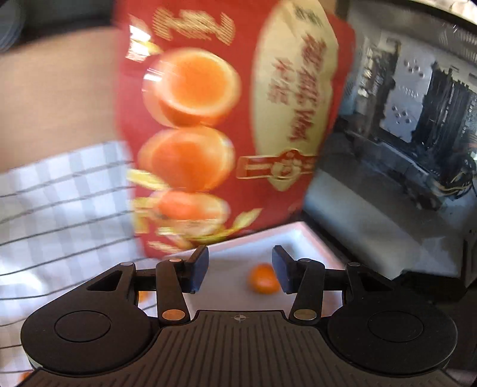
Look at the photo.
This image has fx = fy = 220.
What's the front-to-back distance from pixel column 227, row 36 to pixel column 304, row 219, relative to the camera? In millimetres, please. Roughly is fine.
236

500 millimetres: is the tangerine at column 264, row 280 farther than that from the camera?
no

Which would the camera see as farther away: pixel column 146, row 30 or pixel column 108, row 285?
pixel column 146, row 30

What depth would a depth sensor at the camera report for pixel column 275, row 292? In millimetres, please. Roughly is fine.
292

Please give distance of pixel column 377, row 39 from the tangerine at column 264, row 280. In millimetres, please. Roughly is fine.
471

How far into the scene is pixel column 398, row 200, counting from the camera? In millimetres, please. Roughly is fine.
310

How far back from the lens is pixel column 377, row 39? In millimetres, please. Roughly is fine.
281

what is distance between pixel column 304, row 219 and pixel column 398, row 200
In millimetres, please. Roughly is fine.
178

